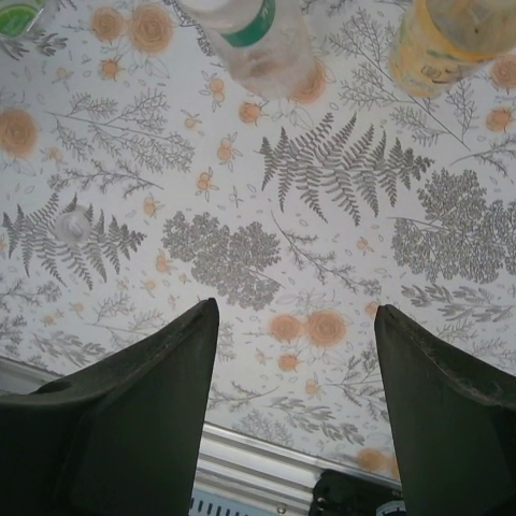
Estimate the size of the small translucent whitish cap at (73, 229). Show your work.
Physical size ≈ 3.4 cm
Opposite edges: (66, 213), (79, 243)
Size in the image = sqrt((79 - 66)^2 + (243 - 213)^2) = 33 px
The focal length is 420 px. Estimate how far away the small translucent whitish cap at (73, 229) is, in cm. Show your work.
Depth = focal length * physical size / size in the image = 420 * 3.4 / 33 = 43.3 cm
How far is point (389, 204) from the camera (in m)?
0.394
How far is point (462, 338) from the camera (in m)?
0.416
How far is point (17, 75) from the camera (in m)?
0.405
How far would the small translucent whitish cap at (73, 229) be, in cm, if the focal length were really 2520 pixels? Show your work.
Depth = focal length * physical size / size in the image = 2520 * 3.4 / 33 = 259.6 cm
